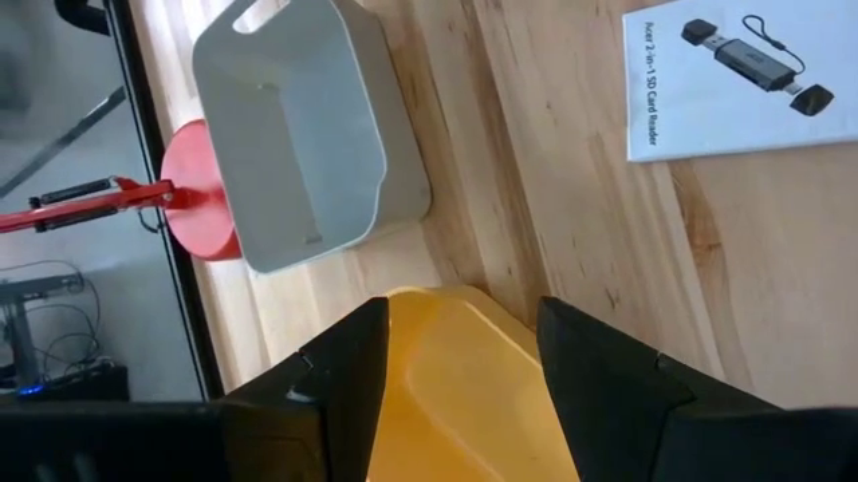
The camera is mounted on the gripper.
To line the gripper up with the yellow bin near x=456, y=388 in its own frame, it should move 0.8 cm right and 16.8 cm down.
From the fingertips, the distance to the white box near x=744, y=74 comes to 21.6 cm.
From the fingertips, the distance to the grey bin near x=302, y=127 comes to 33.8 cm.
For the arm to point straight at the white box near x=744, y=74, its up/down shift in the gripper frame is 6.3 cm up.
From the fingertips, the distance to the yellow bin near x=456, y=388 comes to 25.1 cm.
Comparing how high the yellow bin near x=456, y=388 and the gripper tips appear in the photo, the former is lower.
